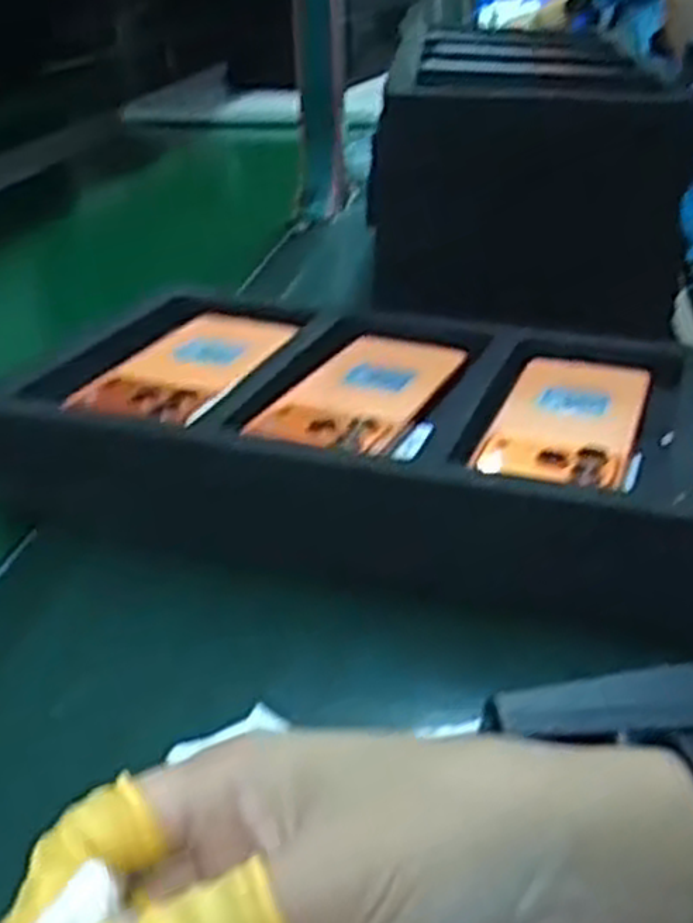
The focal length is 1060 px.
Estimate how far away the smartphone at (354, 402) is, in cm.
59.7
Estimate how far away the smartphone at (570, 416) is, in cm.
57.9
